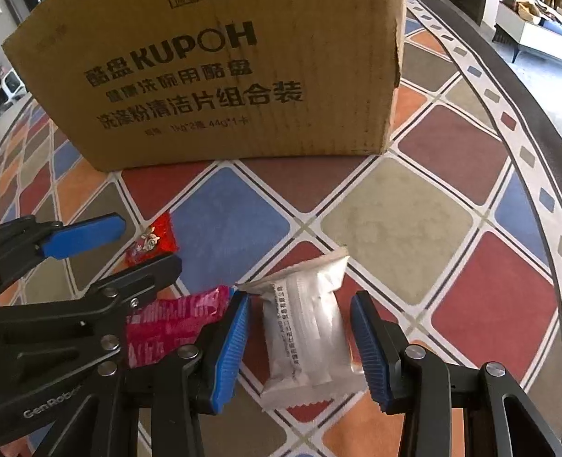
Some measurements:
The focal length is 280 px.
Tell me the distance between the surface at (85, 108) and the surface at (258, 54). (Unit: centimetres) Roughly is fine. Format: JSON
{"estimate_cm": 12}
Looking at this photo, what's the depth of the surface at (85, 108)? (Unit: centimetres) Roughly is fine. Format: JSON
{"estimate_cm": 14}
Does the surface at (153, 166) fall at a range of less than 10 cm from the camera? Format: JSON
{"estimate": false}
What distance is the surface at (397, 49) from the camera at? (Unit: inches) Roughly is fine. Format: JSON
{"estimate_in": 4}
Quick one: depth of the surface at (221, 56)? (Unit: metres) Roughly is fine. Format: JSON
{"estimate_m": 0.11}
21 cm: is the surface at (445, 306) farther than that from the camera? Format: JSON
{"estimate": false}
